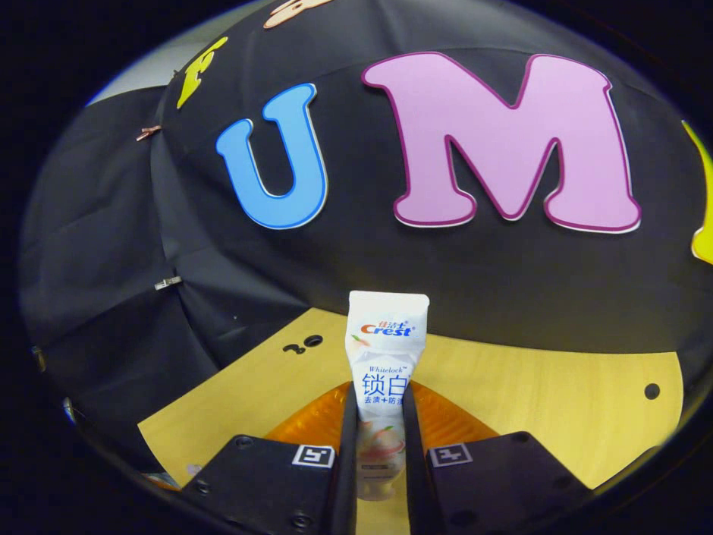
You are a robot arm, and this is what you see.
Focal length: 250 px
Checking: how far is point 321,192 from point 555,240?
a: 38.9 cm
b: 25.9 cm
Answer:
a: 38.9 cm
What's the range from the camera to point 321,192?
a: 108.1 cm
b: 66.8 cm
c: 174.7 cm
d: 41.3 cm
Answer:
d: 41.3 cm
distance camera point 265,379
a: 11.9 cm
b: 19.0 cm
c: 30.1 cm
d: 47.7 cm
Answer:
d: 47.7 cm
